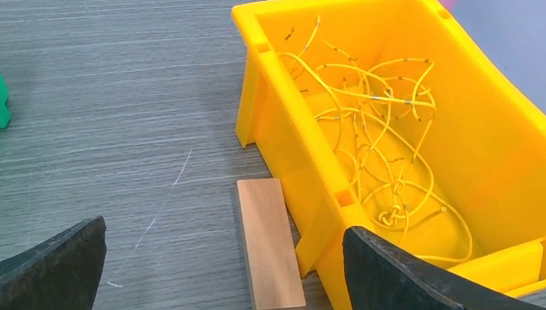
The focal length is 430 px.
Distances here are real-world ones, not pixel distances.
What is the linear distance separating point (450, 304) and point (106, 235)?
0.622 ft

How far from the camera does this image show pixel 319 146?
7.21 inches

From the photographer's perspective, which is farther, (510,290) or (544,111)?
(544,111)

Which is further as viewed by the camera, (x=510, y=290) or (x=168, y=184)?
(x=168, y=184)

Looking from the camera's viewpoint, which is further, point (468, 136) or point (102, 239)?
point (468, 136)

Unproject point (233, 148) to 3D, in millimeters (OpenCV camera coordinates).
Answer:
(-26, -4, 273)

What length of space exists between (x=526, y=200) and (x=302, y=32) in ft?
0.48

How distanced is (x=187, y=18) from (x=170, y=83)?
73 mm

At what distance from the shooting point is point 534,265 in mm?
213

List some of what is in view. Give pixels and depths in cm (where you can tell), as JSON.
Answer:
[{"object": "yellow cable", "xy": [381, 134]}, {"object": "yellow bin", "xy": [500, 164], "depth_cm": 23.3}, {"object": "tan wooden stick", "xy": [270, 243], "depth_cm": 22.5}]

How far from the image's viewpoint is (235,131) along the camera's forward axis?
0.28 meters

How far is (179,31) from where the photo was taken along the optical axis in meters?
0.33

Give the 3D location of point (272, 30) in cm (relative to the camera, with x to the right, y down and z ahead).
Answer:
(-0.1, -6.7, 23.8)

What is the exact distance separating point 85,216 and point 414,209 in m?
0.19

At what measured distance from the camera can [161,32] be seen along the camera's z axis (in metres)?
0.33

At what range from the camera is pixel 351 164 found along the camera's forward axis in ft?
0.91

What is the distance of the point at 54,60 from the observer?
0.29m

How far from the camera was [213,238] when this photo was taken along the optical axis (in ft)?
0.77
